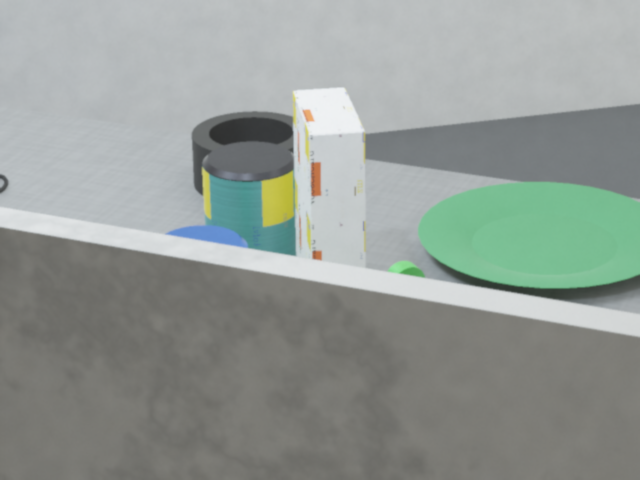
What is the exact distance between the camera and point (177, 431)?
89.5 centimetres

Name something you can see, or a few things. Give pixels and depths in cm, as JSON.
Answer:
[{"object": "plate", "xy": [536, 234], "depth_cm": 155.6}]

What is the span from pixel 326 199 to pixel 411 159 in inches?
102.09

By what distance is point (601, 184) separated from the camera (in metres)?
3.764

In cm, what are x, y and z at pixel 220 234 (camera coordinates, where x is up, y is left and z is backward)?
(0.4, 6.9, -128.2)

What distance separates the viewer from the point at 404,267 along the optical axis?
1.442 meters

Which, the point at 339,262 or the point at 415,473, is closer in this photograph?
the point at 415,473

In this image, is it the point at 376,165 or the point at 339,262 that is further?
the point at 376,165

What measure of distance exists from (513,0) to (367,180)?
94.27 inches

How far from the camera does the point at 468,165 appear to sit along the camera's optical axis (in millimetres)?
3865

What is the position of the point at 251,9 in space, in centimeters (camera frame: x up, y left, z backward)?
(47.9, 14.2, -385.2)

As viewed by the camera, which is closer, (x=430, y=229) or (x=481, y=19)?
(x=430, y=229)

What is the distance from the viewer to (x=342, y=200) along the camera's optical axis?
131.8cm

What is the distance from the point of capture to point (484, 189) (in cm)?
161.8

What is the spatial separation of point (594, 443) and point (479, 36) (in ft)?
10.679

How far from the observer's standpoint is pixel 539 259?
4.961ft

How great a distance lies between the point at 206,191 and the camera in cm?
143.6

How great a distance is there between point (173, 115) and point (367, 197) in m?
2.300
